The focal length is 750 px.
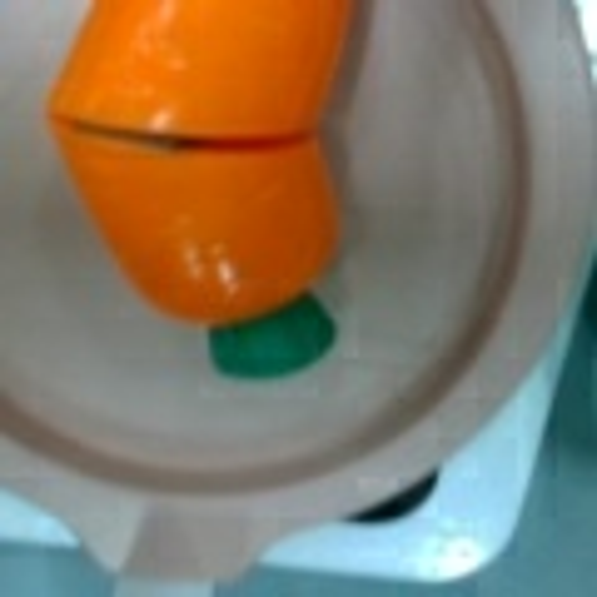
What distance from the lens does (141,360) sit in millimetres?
147

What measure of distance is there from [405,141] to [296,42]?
33mm

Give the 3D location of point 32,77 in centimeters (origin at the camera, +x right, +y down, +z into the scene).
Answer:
(-4.8, -4.0, 12.5)

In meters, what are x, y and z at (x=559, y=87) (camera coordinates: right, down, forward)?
(0.036, -0.035, 0.115)

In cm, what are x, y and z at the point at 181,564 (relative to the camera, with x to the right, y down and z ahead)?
(-2.8, 4.9, 15.2)

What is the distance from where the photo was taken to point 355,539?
0.569 feet

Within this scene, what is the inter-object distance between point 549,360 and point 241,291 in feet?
0.245

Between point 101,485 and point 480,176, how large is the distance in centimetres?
9.0

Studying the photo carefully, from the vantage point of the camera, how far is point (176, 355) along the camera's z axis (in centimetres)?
14.6

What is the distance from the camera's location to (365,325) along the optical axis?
14.3 centimetres

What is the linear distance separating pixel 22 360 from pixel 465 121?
92 millimetres

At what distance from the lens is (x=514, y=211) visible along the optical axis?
129 millimetres

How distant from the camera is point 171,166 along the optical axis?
0.337ft

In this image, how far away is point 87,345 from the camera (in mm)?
145

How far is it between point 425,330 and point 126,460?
0.063 m

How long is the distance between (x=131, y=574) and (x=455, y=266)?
88 millimetres

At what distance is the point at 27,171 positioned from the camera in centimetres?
13.2

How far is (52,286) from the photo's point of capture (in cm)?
14.1
